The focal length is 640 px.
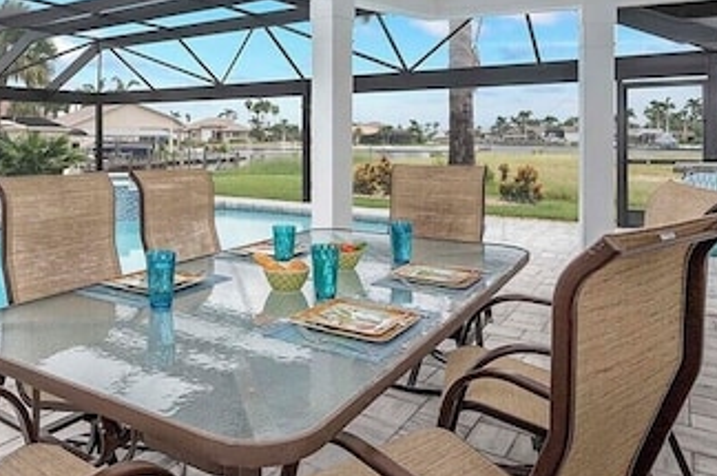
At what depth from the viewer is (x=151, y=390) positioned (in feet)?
4.28

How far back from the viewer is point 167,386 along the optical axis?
1329 millimetres

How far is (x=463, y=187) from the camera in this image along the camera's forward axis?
135 inches

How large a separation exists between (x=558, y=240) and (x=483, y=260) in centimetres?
547

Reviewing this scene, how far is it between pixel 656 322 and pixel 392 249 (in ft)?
4.84

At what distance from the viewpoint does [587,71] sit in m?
5.41

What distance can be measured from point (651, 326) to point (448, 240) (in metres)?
2.04

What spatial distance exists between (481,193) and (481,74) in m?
5.64

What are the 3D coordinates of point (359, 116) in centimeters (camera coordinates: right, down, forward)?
(-1, -192, 996)

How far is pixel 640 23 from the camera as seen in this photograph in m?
7.73

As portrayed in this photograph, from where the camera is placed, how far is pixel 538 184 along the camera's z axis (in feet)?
31.5

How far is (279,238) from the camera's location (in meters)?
2.43

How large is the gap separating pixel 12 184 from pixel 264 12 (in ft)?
19.3

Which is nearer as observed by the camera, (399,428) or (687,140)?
(399,428)

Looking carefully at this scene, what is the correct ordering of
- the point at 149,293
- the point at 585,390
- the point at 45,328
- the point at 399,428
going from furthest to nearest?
the point at 399,428 > the point at 149,293 > the point at 45,328 > the point at 585,390

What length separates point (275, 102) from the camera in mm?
10848

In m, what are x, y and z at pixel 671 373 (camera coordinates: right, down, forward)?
(0.56, 0.24, 1.34)

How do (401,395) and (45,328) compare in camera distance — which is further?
(401,395)

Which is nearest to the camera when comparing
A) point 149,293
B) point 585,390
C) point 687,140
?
point 585,390

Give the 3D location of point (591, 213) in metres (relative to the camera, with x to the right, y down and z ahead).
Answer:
(1.83, -0.23, 5.58)

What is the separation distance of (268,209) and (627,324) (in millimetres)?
9861

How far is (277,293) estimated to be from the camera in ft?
6.82

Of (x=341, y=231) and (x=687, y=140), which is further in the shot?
(x=687, y=140)
